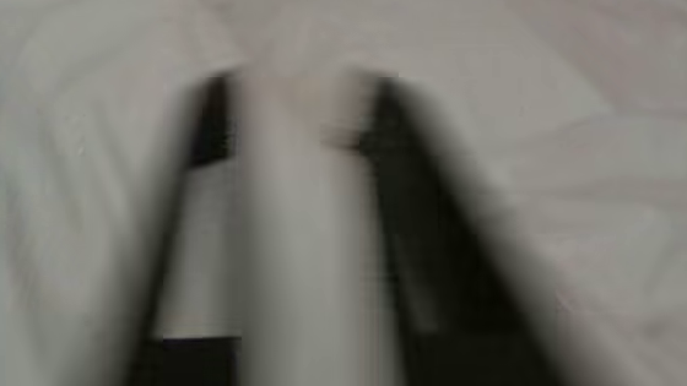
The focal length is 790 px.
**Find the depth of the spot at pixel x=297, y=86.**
47.5 cm

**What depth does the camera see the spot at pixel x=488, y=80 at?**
48.9 cm

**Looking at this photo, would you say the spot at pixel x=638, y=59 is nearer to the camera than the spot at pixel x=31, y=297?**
No

